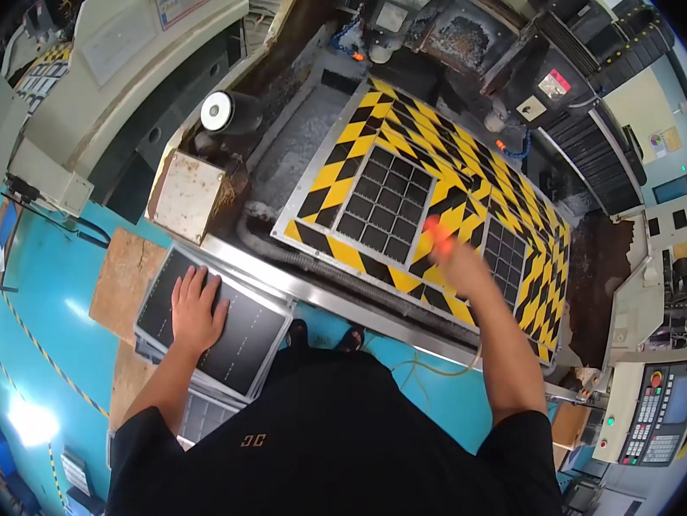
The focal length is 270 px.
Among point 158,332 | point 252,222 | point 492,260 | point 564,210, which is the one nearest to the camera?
point 158,332

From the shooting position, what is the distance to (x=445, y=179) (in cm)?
66.5

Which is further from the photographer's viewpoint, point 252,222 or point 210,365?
point 252,222

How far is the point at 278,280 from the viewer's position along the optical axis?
16.61 inches

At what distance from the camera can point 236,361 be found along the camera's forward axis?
43.5 centimetres

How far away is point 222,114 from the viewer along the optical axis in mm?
313

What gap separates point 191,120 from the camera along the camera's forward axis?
1.166 ft

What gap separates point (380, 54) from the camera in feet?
1.831

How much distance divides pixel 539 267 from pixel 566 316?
15.97 inches

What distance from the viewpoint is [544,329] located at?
673 mm

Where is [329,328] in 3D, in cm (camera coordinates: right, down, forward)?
(-7.2, 35.6, 131.1)

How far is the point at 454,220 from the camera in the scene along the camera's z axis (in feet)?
2.114

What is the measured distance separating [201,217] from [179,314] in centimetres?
17.3

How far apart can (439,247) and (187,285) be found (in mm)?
460

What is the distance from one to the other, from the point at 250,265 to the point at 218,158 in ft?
0.716

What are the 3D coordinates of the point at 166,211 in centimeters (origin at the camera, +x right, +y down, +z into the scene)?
(-29.5, -7.8, 36.7)

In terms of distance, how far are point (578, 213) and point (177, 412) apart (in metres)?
1.643

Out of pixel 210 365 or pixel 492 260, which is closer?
pixel 210 365

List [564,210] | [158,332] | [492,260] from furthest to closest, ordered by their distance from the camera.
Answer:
[564,210], [492,260], [158,332]

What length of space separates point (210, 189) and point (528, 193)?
966mm

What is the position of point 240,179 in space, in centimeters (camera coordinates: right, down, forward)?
(-20.1, -15.5, 47.6)

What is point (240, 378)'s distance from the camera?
0.431 meters
